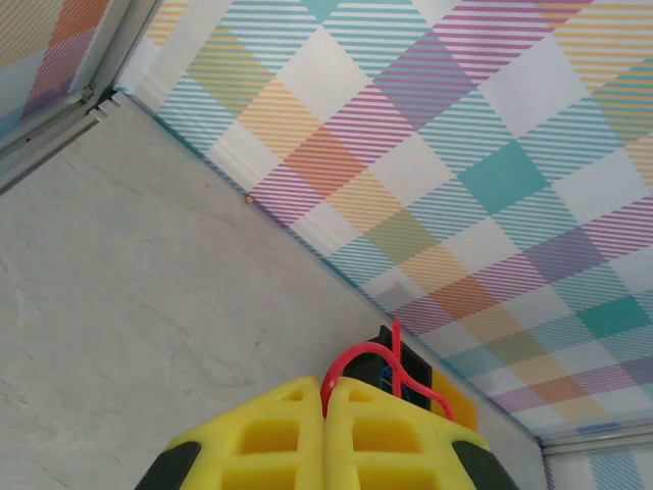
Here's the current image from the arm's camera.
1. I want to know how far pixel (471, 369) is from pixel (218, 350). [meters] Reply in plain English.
The estimated distance from pixel (218, 350) to pixel (471, 369) is 0.592 meters.
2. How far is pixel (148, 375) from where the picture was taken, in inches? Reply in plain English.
Pixel (148, 375) lies at roughly 15.8 inches from the camera.
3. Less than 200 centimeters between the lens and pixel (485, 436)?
Yep.
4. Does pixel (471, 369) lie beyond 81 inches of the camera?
Nope.
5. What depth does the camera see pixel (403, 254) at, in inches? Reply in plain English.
Seen from the camera, pixel (403, 254) lies at a depth of 26.3 inches.
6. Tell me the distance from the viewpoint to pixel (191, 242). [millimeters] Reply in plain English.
From the lens, pixel (191, 242) is about 510 millimeters away.
